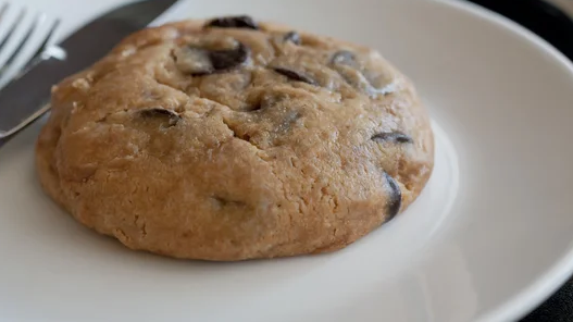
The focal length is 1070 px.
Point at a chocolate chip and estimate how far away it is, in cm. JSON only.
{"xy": [234, 22], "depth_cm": 27.7}
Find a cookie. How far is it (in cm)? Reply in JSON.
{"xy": [235, 140], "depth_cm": 23.4}
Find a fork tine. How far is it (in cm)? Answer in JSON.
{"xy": [27, 65], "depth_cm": 29.5}
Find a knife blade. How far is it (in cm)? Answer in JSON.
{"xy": [63, 65], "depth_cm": 28.4}
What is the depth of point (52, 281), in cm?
22.5
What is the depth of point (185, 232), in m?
0.227
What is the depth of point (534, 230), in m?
0.233
